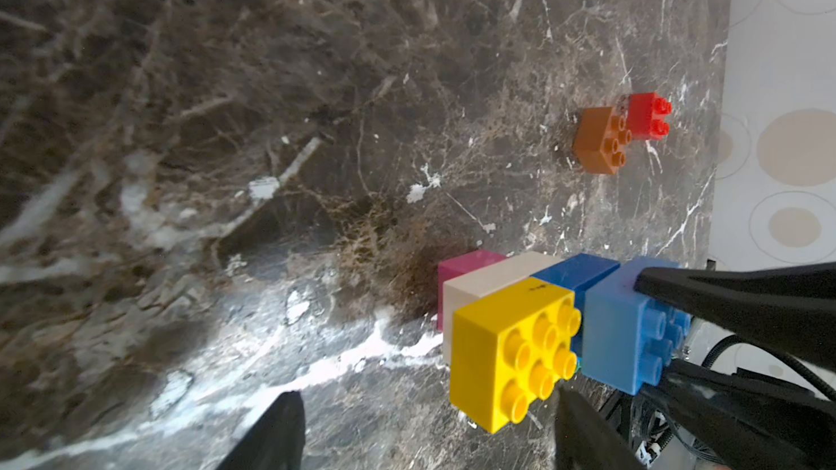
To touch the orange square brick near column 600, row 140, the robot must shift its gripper 11.0 centimetres to the right, 0.9 centimetres up and 17.0 centimetres forward.
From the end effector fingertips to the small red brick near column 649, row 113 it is 29.5 centimetres.
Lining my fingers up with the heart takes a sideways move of 2.1 centimetres to the right.
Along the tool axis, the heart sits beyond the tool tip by 5.6 centimetres.
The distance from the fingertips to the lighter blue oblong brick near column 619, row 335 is 7.9 centimetres.
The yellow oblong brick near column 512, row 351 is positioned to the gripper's right.
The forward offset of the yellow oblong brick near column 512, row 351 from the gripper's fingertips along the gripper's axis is 2.3 centimetres.
